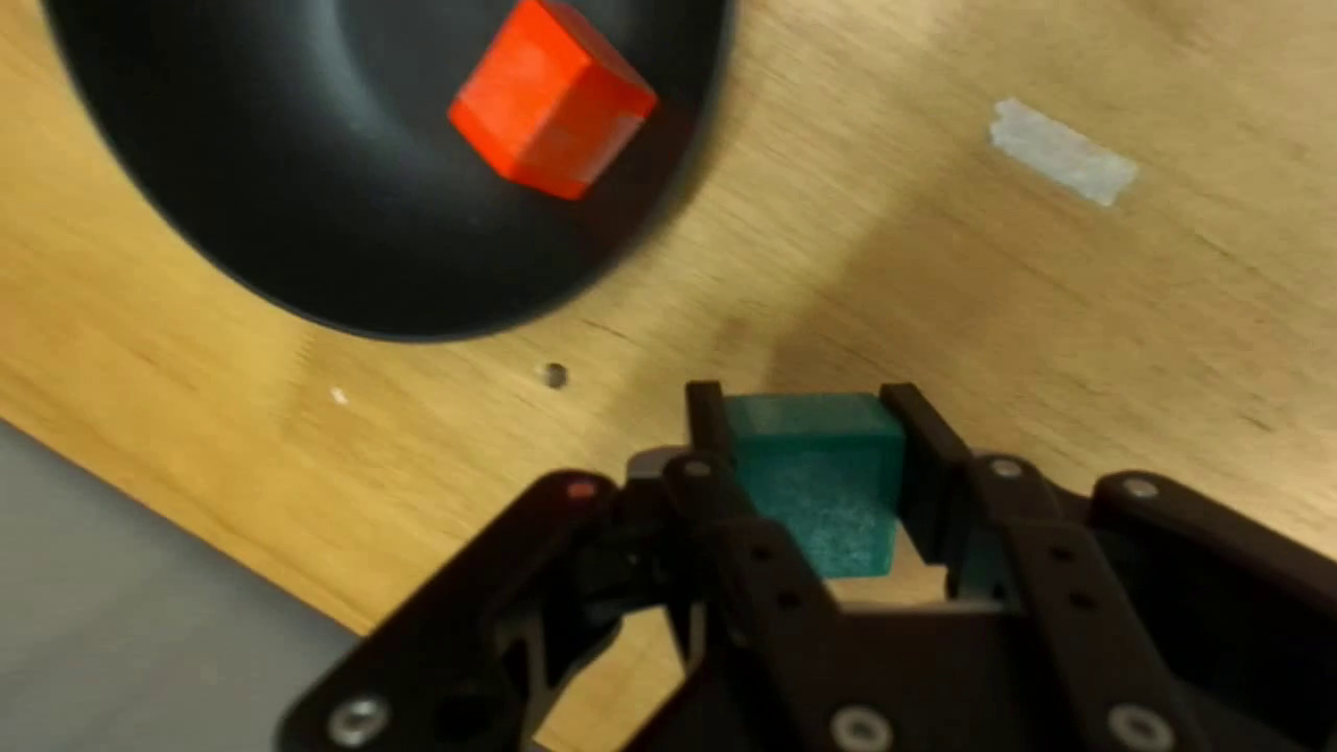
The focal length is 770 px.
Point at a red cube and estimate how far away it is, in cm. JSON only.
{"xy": [554, 98], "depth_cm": 19.7}
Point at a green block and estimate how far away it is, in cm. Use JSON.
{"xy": [821, 500], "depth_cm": 15.2}
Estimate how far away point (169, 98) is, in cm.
22.3
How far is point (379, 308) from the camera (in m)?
0.215
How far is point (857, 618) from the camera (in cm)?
9.1
